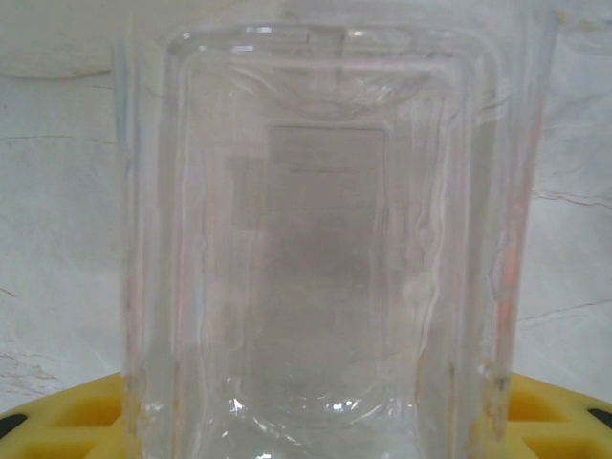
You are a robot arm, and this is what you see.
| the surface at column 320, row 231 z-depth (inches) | 5.4 |
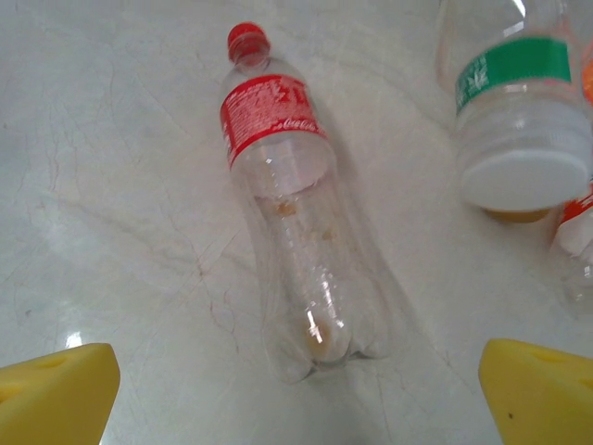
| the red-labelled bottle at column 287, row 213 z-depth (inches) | 7.7 |
